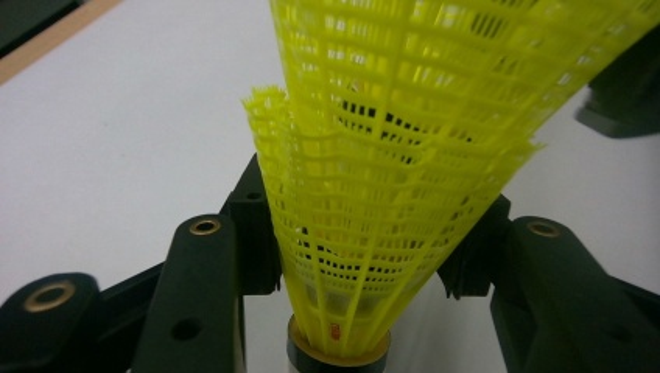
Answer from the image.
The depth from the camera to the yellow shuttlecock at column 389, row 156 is 5.7 cm.
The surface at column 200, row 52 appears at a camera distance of 26.1 cm.
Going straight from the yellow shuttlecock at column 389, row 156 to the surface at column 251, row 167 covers 5.4 cm.
